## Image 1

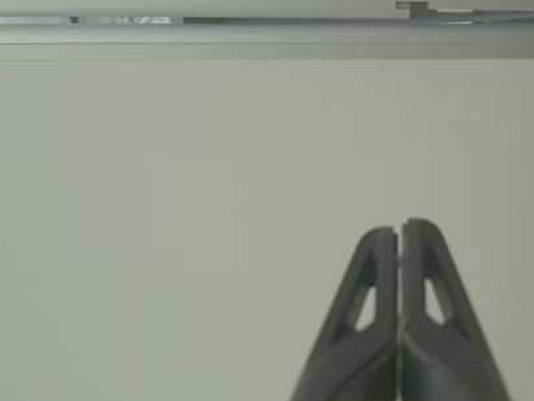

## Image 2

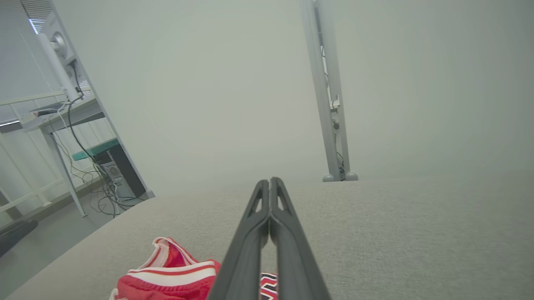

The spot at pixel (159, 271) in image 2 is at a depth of 0.207m.
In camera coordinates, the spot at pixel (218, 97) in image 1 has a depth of 0.769m.
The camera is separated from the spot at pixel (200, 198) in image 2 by 0.536m.
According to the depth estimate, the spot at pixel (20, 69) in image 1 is 0.786m from the camera.
